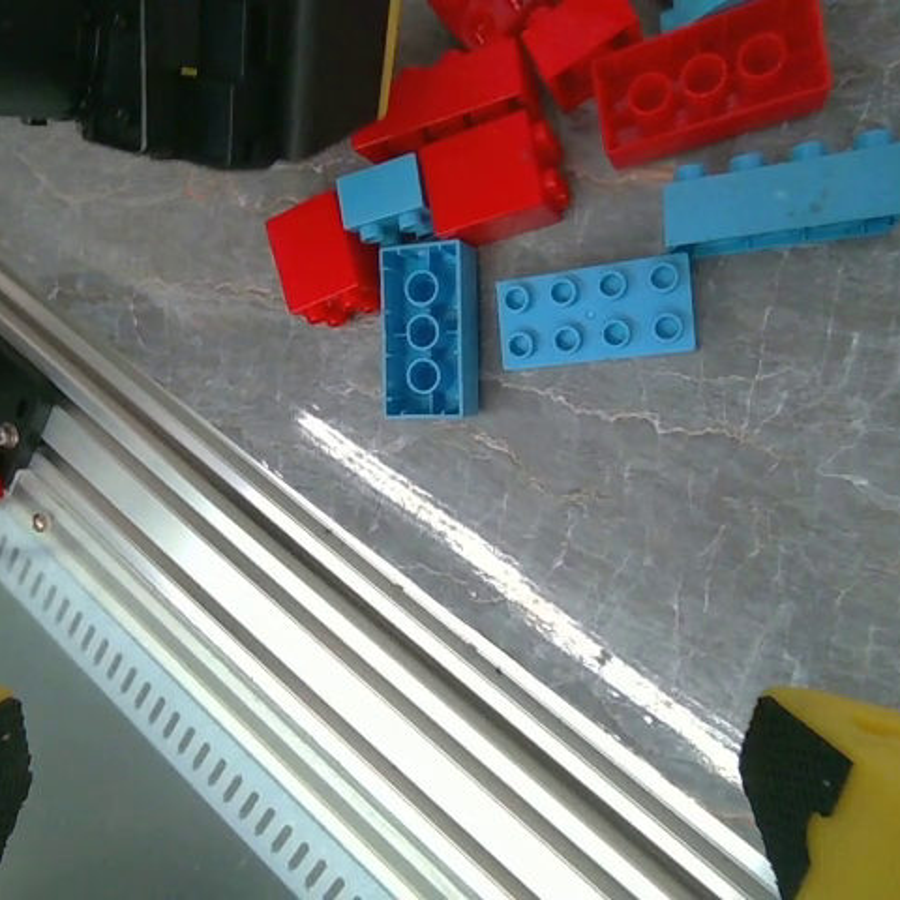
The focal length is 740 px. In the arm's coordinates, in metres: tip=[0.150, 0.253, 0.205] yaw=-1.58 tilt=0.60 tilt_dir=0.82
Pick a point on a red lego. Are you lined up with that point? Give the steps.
Red lego: pixel (741, 70)
Where the gripper would land if lowered straight down: (622, 512)
Offset right in the image ≈ 0.036 m
Offset up in the image ≈ 0.140 m
Image right, in the arm's axes = (cos(yaw), sin(yaw)) = (cos(-1.58), sin(-1.58)) = (-0.009, -1.000)
Image up, in the arm's axes = (-sin(yaw), cos(yaw)) = (1.000, -0.009)
Move = offset right * image right + offset up * image up = 0.036 * (-0.009, -1.000) + 0.140 * (1.000, -0.009) = (0.140, -0.037) m
Goal = tip + move = (0.150, 0.253) + (0.140, -0.037) = (0.290, 0.216) m
Distance to move = sqrt(0.140^2 + (-0.037)^2) = 0.145 m
Lined up (within 0.02 m)? 0.145 >= 0.02, so no
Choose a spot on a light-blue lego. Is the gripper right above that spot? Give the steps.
Light-blue lego: pixel (816, 197)
Where the gripper would land if lowered straight down: (622, 512)
Offset right in the image ≈ 0.056 m
Offset up in the image ≈ 0.099 m
Image right, in the arm's axes = (cos(yaw), sin(yaw)) = (cos(-1.58), sin(-1.58)) = (-0.009, -1.000)
Image up, in the arm's axes = (-sin(yaw), cos(yaw)) = (1.000, -0.009)
Move = offset right * image right + offset up * image up = 0.056 * (-0.009, -1.000) + 0.099 * (1.000, -0.009) = (0.098, -0.057) m
Goal = tip + move = (0.150, 0.253) + (0.098, -0.057) = (0.248, 0.196) m
Distance to move = sqrt(0.098^2 + (-0.057)^2) = 0.113 m
Lined up (within 0.02 m)? 0.113 >= 0.02, so no
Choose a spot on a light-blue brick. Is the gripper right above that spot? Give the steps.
Light-blue brick: pixel (430, 280)
Where the gripper would land if lowered straight down: (622, 512)
Offset right in the image ≈ -0.068 m
Offset up in the image ≈ 0.085 m
Image right, in the arm's axes = (cos(yaw), sin(yaw)) = (cos(-1.58), sin(-1.58)) = (-0.009, -1.000)
Image up, in the arm's axes = (-sin(yaw), cos(yaw)) = (1.000, -0.009)
Move = offset right * image right + offset up * image up = -0.068 * (-0.009, -1.000) + 0.085 * (1.000, -0.009) = (0.086, 0.067) m
Goal = tip + move = (0.150, 0.253) + (0.086, 0.067) = (0.236, 0.320) m
Distance to move = sqrt(0.086^2 + 0.067^2) = 0.109 m
Lined up (within 0.02 m)? 0.109 >= 0.02, so no
